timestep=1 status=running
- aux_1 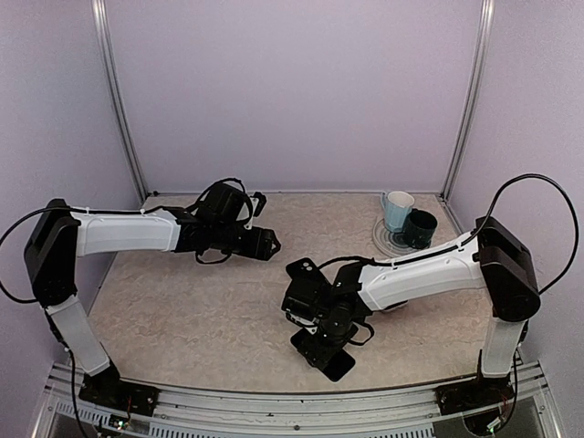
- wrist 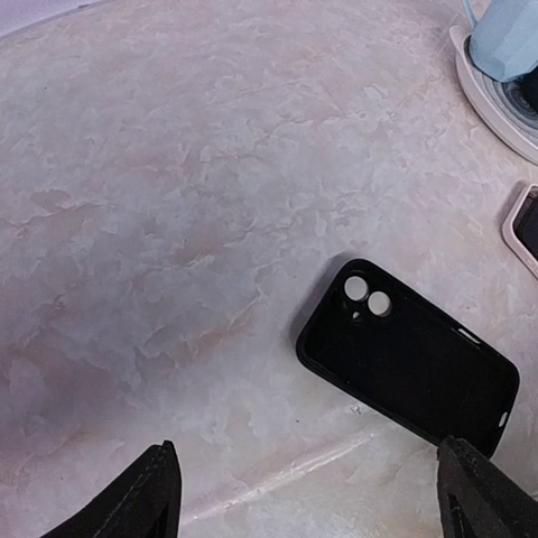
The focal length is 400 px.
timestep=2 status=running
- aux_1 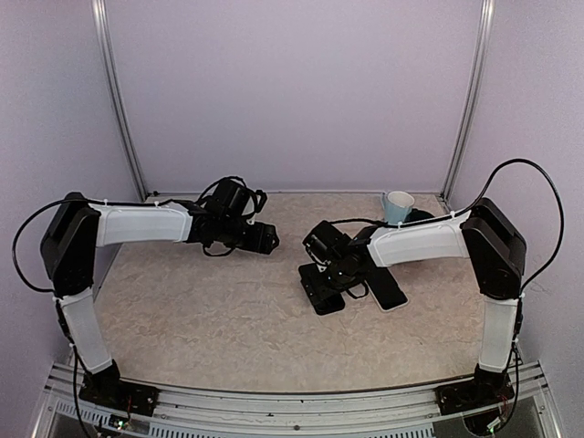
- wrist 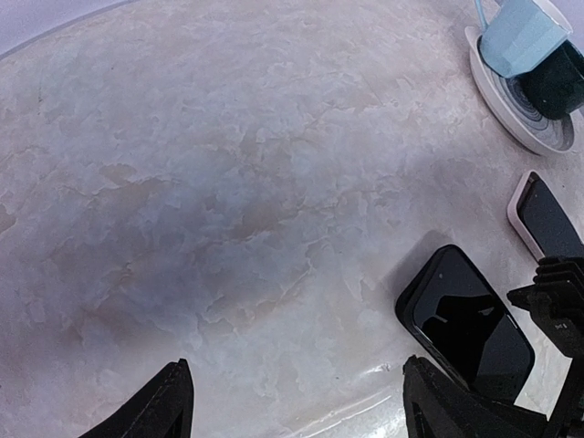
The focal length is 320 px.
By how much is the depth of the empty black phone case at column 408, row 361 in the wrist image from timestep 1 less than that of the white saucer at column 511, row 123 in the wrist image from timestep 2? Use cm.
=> 4.3 cm
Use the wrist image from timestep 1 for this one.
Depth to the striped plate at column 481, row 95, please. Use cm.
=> Around 31.6 cm
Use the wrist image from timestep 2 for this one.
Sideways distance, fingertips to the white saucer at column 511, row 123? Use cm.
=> 23.3 cm right
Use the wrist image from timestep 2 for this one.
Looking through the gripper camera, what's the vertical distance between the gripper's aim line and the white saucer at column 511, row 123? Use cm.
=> 5.7 cm up
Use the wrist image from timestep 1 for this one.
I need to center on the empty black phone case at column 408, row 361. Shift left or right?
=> Right
